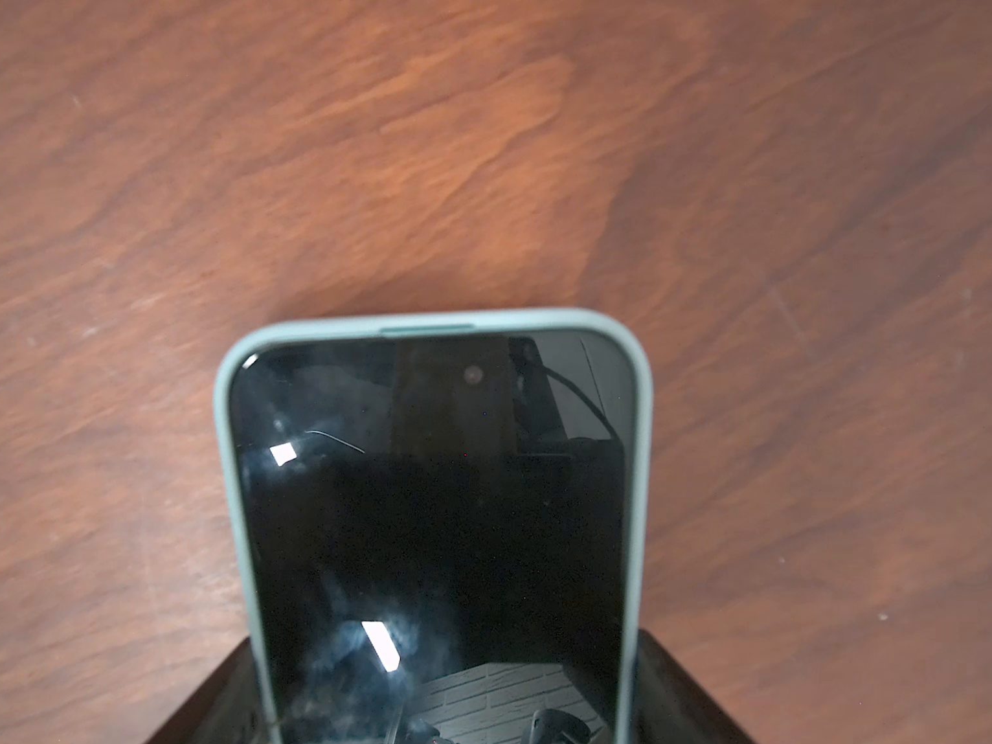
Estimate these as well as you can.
[INFO] estimated depth of the phone at (435,449): 77mm
[INFO] tool-frame up/down offset to the phone at (435,449): 45mm up
[INFO] the phone at (435,449) horizontal offset from tool tip: 3mm to the left
